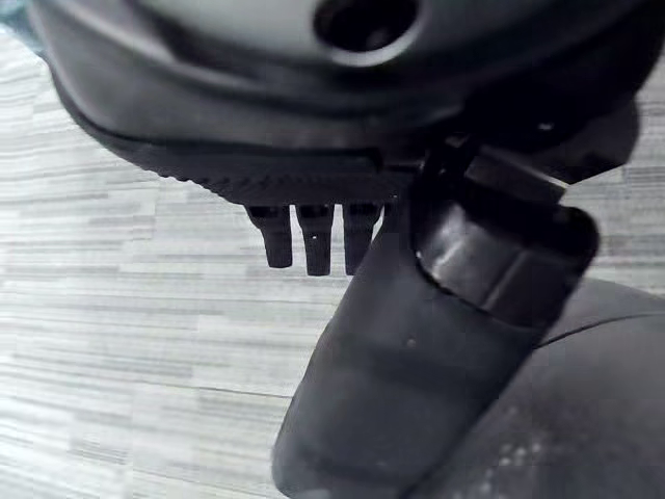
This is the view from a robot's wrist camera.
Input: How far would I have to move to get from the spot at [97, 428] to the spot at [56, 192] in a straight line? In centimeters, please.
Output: About 61.8 cm apart.
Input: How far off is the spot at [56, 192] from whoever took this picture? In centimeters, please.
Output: I'd say 83.3 cm.
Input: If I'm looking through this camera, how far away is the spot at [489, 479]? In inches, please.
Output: It's roughly 3.9 in from the lens.
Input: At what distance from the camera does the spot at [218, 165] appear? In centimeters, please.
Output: Around 6.2 cm.
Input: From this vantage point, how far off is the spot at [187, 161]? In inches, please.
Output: The camera is 2.4 in from the spot at [187, 161].
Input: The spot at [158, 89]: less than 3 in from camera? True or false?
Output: True.
